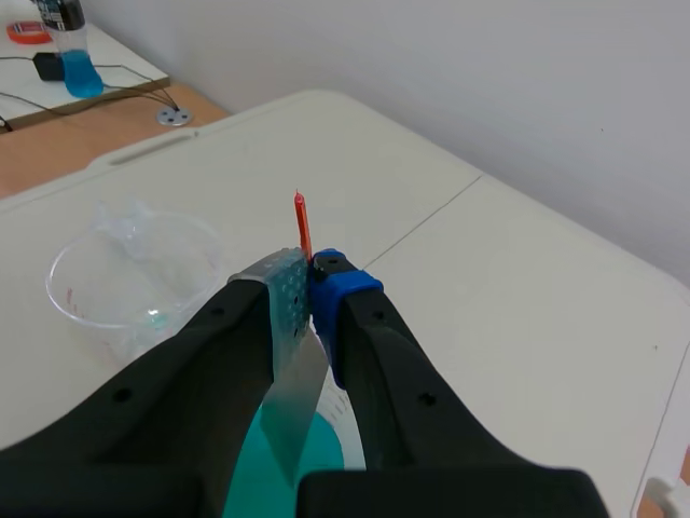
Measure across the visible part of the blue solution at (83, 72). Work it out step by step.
Real span ≈ 5.8 cm
Edges: (65, 79), (93, 69)
Apparent span = sqrt((93 - 65)^2 + (79 - 69)^2) = 30 px
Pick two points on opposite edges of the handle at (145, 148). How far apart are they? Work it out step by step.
Real span ≈ 12.5 cm
Edges: (90, 168), (196, 130)
Apparent span = sqrt((196 - 90)^2 + (168 - 130)^2) = 113 px
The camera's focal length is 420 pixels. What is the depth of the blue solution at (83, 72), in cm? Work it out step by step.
Depth = focal length * real span / apparent span = 420 * 5.8 / 30 = 81.2 cm
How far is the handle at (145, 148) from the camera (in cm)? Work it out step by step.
Depth = focal length * real span / apparent span = 420 * 12.5 / 113 = 46.5 cm
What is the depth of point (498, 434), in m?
0.30
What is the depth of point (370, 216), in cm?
43.3
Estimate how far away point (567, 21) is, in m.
0.44
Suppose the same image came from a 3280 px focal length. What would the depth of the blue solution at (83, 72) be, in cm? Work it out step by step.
Depth = focal length * real span / apparent span = 3280 * 5.8 / 30 = 634.1 cm
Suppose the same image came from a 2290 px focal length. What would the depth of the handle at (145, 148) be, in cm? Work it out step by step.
Depth = focal length * real span / apparent span = 2290 * 12.5 / 113 = 253.3 cm
